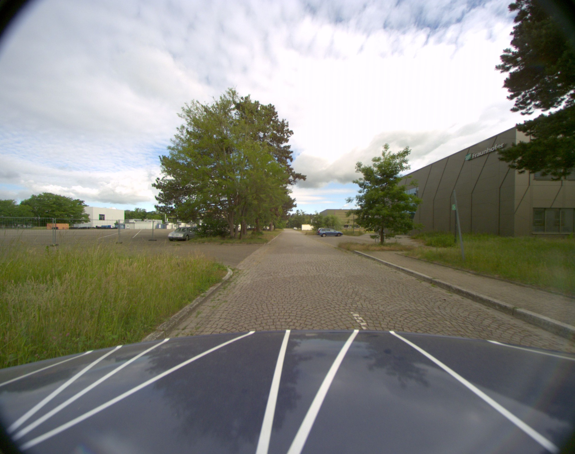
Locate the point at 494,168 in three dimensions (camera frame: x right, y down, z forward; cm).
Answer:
(1916, -569, 1881)

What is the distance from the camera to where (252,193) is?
15546mm

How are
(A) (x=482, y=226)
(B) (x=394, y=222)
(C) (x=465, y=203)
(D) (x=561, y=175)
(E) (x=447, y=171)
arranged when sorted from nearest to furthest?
1. (D) (x=561, y=175)
2. (B) (x=394, y=222)
3. (A) (x=482, y=226)
4. (C) (x=465, y=203)
5. (E) (x=447, y=171)

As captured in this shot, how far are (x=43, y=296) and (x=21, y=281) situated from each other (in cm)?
217

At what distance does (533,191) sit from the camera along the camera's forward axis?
17.1 m

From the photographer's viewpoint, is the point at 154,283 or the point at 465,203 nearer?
the point at 154,283

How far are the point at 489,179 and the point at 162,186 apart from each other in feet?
111

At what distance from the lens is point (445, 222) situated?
24679mm

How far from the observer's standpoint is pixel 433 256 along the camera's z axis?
351 inches

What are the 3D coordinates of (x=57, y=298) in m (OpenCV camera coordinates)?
(-3.02, 0.90, 2.64)

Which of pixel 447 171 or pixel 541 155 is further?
pixel 447 171

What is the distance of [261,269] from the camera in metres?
8.03

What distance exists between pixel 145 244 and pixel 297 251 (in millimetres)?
13451

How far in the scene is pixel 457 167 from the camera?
74.9 ft

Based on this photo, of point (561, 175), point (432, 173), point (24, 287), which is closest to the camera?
point (24, 287)

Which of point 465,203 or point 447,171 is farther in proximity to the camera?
point 447,171

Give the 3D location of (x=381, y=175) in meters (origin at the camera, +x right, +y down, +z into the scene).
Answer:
(6.66, -3.83, 14.46)

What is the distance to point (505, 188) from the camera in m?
17.8

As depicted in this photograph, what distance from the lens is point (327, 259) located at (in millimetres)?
10415

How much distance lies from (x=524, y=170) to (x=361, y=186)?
8676mm

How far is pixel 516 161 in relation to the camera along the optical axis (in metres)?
8.43

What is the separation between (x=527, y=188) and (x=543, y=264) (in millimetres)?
17223

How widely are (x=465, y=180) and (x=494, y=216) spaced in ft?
17.1
